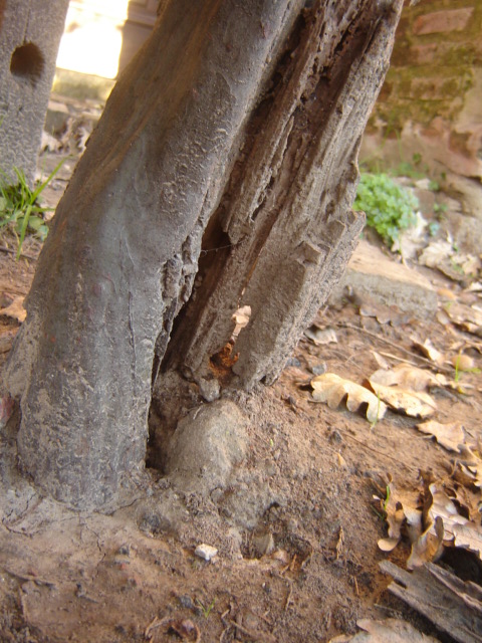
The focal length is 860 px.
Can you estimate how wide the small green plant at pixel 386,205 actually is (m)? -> Around 0.12 m, I'd say.
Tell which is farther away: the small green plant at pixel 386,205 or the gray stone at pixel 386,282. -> The small green plant, by depth.
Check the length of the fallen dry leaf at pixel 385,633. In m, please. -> I make the fallen dry leaf at pixel 385,633 about 0.09 m.
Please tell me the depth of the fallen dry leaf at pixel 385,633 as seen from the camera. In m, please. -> 0.71 m from the camera.
